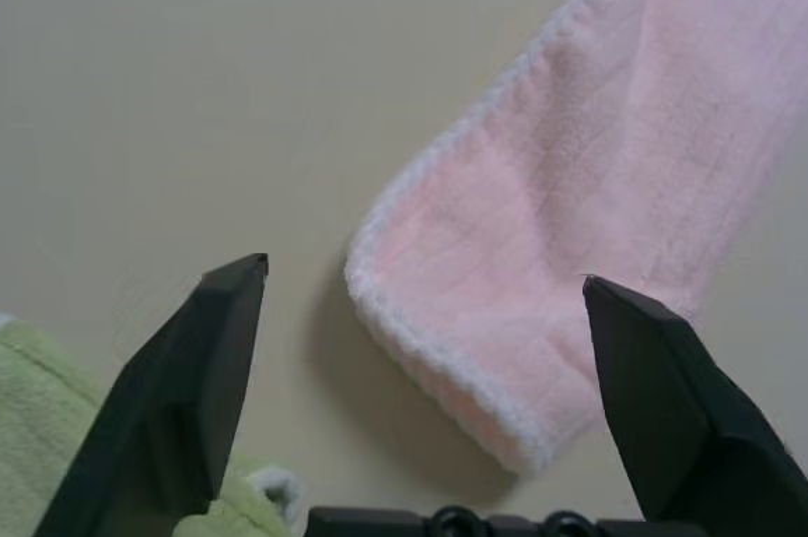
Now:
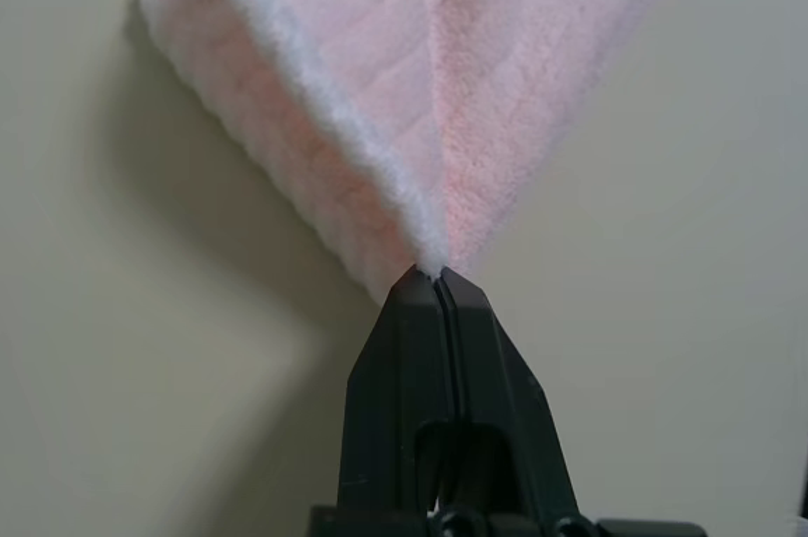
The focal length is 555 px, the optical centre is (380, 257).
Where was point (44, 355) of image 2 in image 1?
[283, 523]
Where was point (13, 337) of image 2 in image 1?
[266, 509]
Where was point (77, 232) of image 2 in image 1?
[304, 439]
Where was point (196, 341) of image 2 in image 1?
hidden
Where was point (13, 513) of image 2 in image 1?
out of view
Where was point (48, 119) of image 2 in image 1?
[289, 361]
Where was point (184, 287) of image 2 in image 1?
[367, 480]
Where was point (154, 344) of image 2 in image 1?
hidden
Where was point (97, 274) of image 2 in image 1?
[314, 468]
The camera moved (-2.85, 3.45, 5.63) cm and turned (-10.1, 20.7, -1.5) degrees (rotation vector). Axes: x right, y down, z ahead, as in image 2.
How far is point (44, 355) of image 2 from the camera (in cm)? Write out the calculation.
Same point in image 1: (283, 523)
Lens distortion: small
Without the rotation = (283, 523) rotated by (10.1, -20.7, 1.5) degrees = (61, 432)
Parallax in y = 432 - 355 = 77 px
Pixels from centre = 432 - 257 = 175 px
Depth = (focal length × move down - pixels from centre × move ahead) / parallax = (555 × 3.45 - 175 × 5.63) / 77 = (1914.75 - 985.25) / 77 = 929.5 / 77 = 12.1 cm
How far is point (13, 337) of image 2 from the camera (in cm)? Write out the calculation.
Same point in image 1: (266, 509)
Lens distortion: small
Without the rotation = (266, 509) rotated by (10.1, -20.7, 1.5) degrees = (39, 420)
Parallax in y = 420 - 337 = 83 px
Pixels from centre = 420 - 257 = 163 px
Depth = (focal length × move down - pixels from centre × move ahead) / parallax = (555 × 3.45 - 163 × 5.63) / 83 = (1914.75 - 917.69) / 83 = 997.06 / 83 = 12.0 cm
